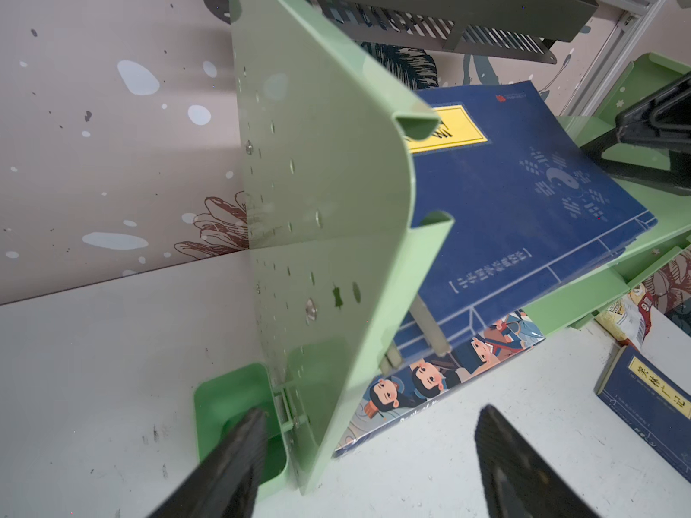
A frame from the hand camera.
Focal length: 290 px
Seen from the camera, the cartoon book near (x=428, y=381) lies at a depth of 23.9 centimeters.
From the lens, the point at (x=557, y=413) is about 39.4 centimeters away.
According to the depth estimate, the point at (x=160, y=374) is 36.6 centimeters from the camera.
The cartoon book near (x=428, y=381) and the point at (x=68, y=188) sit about 43.3 centimeters from each other.
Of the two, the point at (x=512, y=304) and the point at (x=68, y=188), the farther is the point at (x=68, y=188).
